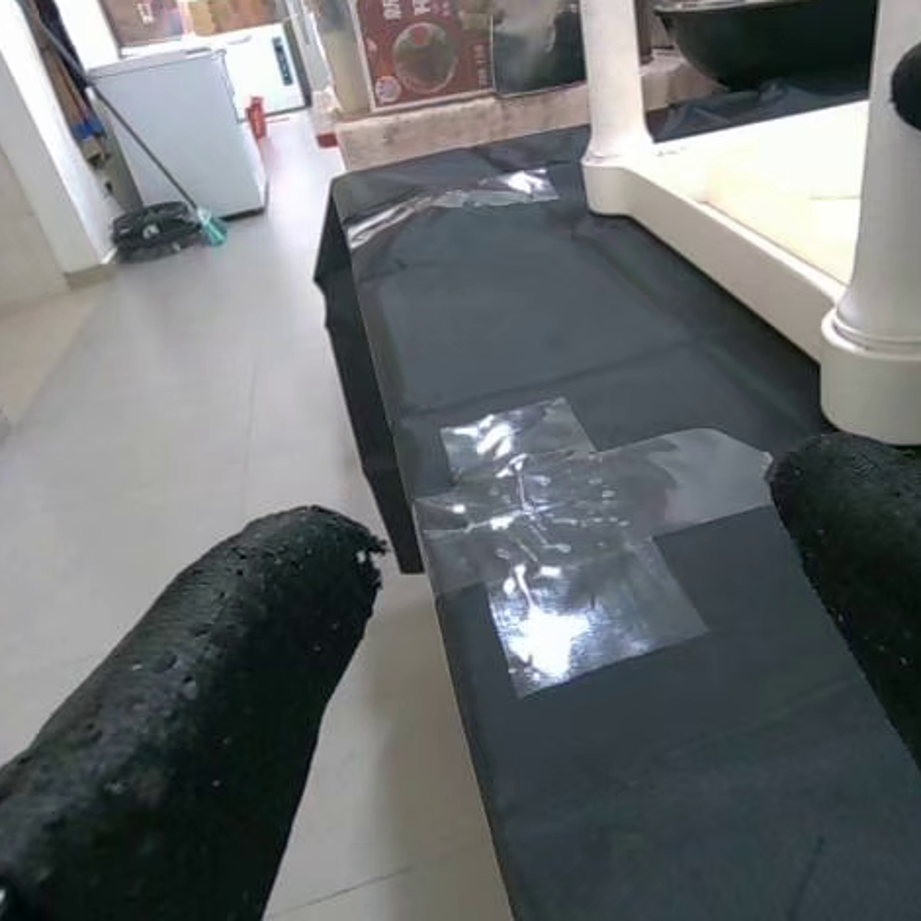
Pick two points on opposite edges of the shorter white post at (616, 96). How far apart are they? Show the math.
Physical span ≈ 3.5 cm
Endpoints: (588, 98), (641, 96)
Span in pixels = √((641 - 588)² + (98 - 96)²) = 53 px
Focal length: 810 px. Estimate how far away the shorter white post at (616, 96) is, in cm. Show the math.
Distance from the camera = focal length · physical span / span in pixels = 810 · 3.5 / 53 = 53.5 cm
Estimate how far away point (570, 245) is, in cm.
50.9
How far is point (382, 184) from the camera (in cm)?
72.2
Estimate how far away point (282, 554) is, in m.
0.084
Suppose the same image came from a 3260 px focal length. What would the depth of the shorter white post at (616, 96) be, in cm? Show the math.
Distance from the camera = focal length · physical span / span in pixels = 3260 · 3.5 / 53 = 215.3 cm
